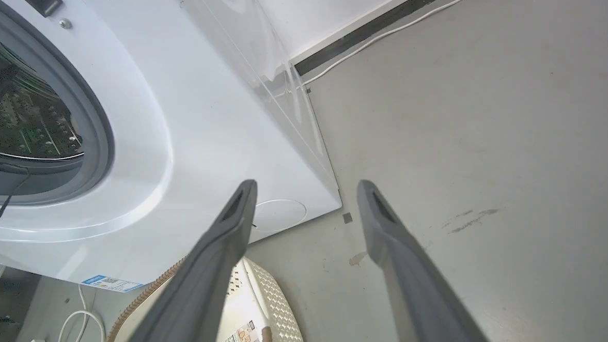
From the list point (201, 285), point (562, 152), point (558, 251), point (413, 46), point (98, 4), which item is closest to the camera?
point (201, 285)

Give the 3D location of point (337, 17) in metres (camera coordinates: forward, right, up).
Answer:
(0.726, 0.093, 0.441)

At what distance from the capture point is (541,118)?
1.433 feet

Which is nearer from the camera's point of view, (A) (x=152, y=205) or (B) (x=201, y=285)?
(B) (x=201, y=285)

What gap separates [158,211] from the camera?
0.386 meters

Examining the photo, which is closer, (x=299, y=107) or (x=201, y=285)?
(x=201, y=285)

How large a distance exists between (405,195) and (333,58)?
21.05 inches

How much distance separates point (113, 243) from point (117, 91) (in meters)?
0.311

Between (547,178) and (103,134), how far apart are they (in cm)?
62.6

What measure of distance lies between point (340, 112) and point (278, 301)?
480 mm

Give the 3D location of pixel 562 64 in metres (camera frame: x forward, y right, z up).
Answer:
(0.464, 0.490, 0.201)

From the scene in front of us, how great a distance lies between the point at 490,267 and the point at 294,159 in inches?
12.78

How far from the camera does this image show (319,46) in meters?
0.785

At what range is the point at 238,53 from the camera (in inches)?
11.05

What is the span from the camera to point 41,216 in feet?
1.251

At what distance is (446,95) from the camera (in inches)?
21.61

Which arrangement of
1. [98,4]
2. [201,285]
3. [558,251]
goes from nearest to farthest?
1. [201,285]
2. [98,4]
3. [558,251]

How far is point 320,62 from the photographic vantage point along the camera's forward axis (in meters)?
0.824

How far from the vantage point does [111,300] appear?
2.225 ft

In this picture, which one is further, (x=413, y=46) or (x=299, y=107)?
(x=413, y=46)

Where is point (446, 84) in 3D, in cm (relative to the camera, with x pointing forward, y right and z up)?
(56.6, 31.5, 19.3)

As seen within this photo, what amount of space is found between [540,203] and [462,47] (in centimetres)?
40.5

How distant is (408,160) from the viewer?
0.511m
